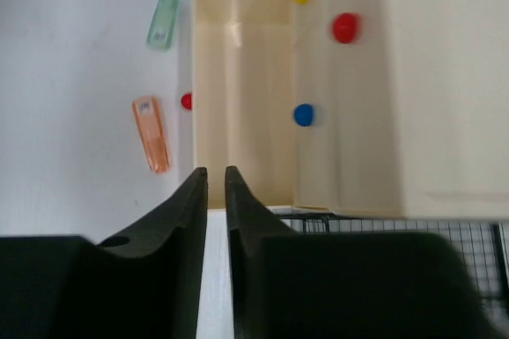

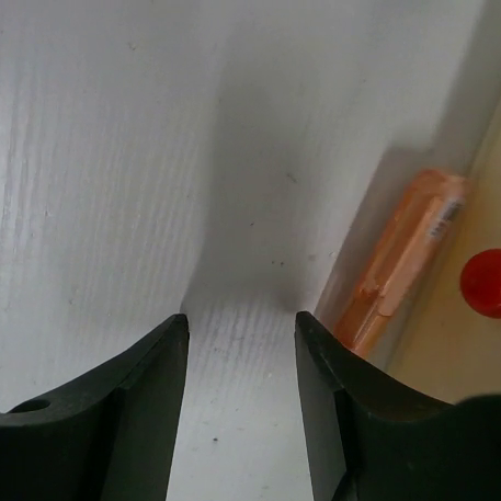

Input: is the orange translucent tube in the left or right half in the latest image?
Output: right
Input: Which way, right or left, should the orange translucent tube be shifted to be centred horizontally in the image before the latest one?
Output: right
